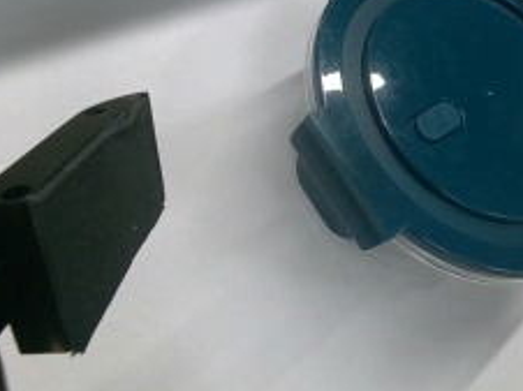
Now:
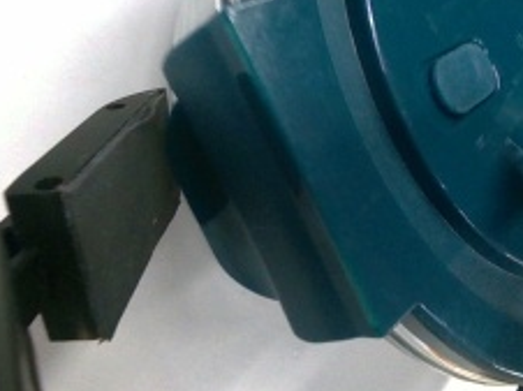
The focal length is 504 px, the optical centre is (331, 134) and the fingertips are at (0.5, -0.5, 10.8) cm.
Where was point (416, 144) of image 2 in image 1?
[413, 158]
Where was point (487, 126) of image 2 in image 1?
[454, 144]
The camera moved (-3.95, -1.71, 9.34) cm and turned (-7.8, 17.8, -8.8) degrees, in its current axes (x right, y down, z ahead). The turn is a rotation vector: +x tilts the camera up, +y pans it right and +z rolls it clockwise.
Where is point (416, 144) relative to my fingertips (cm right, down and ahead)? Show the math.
Same point in image 1: (413, 158)
Lens distortion: small
With the camera's turn undone = (413, 158) rotated by (7.8, -17.8, 8.8) degrees = (256, 89)
Parallax in x = 256 − 416 = -160 px
Pixels from centre = 256 − 331 = -75 px
Depth = (focal length × move right − pixels from centre × move ahead) / parallax = (504 × (-3.95) − (-75) × 9.34) / (-160) = (-1990.8 − (-700.5)) / (-160) = -1290.3 / (-160) = 8.1 cm
Right of the camera = (x − centre x) × depth / focal length = (416 − 331) × 8.1 / 504 = 1.4 cm
Down from the camera = (y − centre y) × depth / focal length = (144 − 134) × 8.1 / 504 = 0.2 cm
From the fingertips = (right, down, depth) − fingertips = (1.4, 0.2, 8.1) − (0.5, -0.5, 10.8) = (0.9, 0.7, -2.7) cm
Between the fingers? maybe
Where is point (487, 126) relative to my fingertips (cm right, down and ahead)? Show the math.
Same point in image 1: (454, 144)
Lens distortion: small
With the camera's turn undone = (454, 144) rotated by (7.8, -17.8, 8.8) degrees = (298, 82)
Parallax in x = 298 − 487 = -189 px
Pixels from centre = 298 − 331 = -33 px
Depth = (focal length × move right − pixels from centre × move ahead) / parallax = (504 × (-3.95) − (-33) × 9.34) / (-189) = (-1990.8 − (-308.22)) / (-189) = -1682.58 / (-189) = 8.9 cm
Right of the camera = (x − centre x) × depth / focal length = (487 − 331) × 8.9 / 504 = 2.8 cm
Down from the camera = (y − centre y) × depth / focal length = (126 − 134) × 8.9 / 504 = -0.1 cm
From the fingertips = (right, down, depth) − fingertips = (2.8, -0.1, 8.9) − (0.5, -0.5, 10.8) = (2.3, 0.4, -1.9) cm
Between the fingers? maybe
